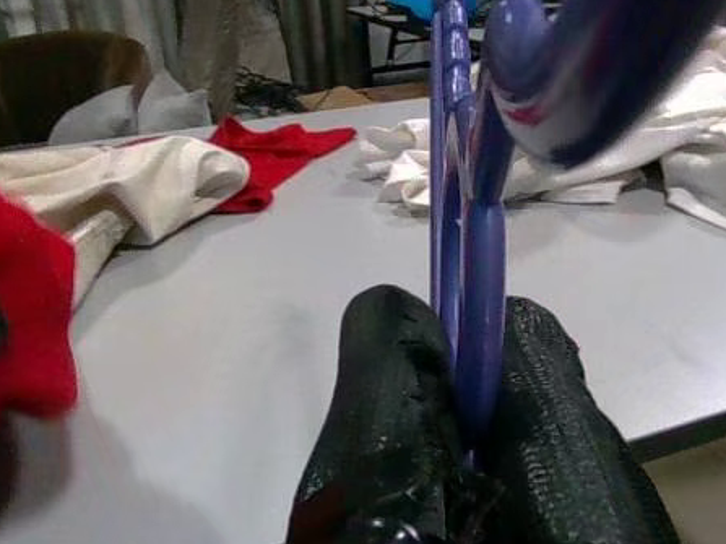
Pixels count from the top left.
How far into the scene is the point at (564, 335), counting from the camera? Report lengths in mm. Digits only.
Answer:
77
If I'm looking through this camera, how far away is the point at (358, 177)? Report lengths in mm. Digits only.
Answer:
600
Can you tell if the point at (70, 168) is closer to the camera than the point at (660, 513)?
Answer:
no
ok so the point at (285, 449) and the point at (449, 458), which one is further away from the camera in this shot
Answer:
point at (285, 449)
Is the camera more than 1000 mm away from the point at (335, 143)?
Answer:
no
Can you measure the point at (335, 143) to the point at (564, 335)? Report lengths in mm. Digits only.
Answer:
646
how far is it the point at (660, 513) to the point at (285, 449)
Report lengths in mm. Digits only.
Answer:
238
